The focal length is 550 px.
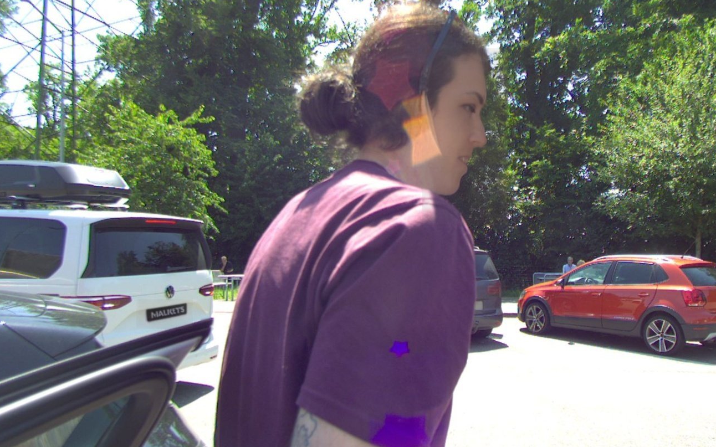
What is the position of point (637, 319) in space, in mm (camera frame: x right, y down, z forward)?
(4775, 1448, 8093)

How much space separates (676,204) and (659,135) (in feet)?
7.47

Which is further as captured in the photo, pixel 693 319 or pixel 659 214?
pixel 659 214

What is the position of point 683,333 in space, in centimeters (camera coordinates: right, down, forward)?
(522, 157, 761)

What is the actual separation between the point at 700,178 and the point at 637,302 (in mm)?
9409

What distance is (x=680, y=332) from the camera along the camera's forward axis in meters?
7.48

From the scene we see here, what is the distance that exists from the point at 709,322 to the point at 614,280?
5.18 feet

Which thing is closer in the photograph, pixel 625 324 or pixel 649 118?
pixel 625 324

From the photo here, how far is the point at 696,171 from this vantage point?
604 inches

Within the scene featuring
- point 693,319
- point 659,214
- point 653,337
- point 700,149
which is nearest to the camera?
point 693,319

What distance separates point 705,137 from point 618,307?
9.27m

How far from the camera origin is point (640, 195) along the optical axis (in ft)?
55.4

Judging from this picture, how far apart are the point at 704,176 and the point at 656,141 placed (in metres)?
1.84

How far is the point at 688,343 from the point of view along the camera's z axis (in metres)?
7.46

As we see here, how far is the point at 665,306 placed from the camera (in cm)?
769

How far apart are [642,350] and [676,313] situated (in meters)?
0.75

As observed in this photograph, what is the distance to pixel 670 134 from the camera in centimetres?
1599

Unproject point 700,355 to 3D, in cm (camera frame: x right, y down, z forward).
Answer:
(539, 186, 743)

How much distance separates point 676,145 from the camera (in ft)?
49.4

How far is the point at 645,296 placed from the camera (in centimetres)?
803

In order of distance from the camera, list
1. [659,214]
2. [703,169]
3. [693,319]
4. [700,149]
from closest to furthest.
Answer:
[693,319] → [700,149] → [703,169] → [659,214]

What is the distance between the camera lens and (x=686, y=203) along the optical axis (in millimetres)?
16175

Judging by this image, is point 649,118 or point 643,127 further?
point 649,118
